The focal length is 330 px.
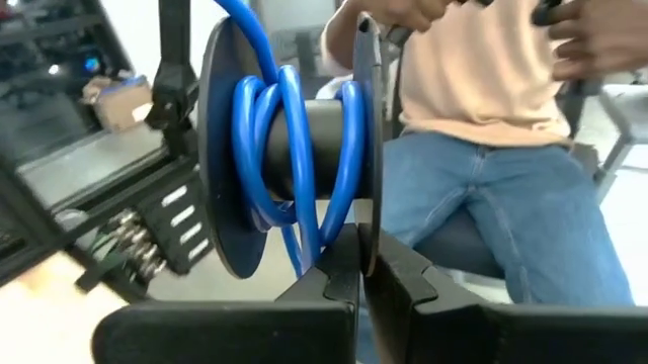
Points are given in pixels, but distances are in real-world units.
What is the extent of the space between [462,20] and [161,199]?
630mm

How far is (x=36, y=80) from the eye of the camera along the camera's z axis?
251.1cm

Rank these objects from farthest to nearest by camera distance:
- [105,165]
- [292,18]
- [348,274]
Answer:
[105,165] > [292,18] > [348,274]

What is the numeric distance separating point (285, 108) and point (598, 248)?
64.0cm

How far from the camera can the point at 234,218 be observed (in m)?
0.093

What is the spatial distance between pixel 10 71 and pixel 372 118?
3.393 m

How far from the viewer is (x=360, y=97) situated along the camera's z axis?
0.284 ft

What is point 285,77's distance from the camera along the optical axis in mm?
90

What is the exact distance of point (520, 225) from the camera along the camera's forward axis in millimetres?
591

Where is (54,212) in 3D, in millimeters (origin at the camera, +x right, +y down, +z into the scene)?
(-384, 39, 455)

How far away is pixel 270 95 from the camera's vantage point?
94 millimetres

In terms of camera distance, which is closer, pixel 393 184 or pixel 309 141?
pixel 309 141

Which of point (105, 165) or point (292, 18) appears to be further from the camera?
point (105, 165)

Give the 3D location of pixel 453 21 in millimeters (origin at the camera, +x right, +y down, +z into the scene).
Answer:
(239, -310, 616)

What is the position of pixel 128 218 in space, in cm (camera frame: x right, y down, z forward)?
(-32.2, 5.5, 52.7)

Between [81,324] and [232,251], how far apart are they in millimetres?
380

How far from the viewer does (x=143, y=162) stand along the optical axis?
0.586 metres

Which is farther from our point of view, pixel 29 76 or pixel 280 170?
pixel 29 76

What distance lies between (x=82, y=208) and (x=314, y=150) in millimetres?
549

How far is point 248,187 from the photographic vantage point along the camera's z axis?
0.090 m

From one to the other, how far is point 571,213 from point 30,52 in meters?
3.405

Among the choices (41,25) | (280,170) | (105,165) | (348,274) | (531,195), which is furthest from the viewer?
(41,25)

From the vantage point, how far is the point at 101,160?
221.1 centimetres
